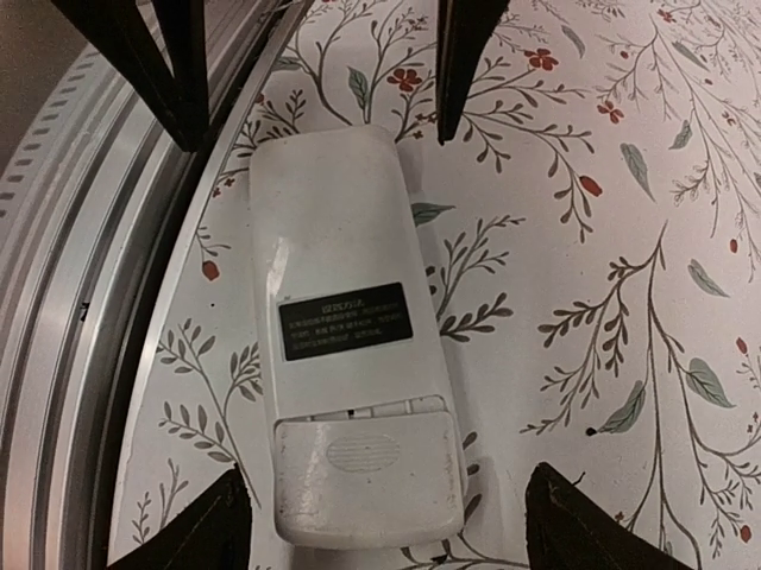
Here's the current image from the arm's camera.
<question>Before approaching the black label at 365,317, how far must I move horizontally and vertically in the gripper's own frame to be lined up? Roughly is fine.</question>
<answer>left 0.01 m and up 0.03 m</answer>
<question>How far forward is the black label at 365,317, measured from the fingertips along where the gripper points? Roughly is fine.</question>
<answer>about 0.04 m</answer>
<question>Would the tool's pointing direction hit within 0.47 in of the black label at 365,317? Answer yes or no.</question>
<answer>no</answer>
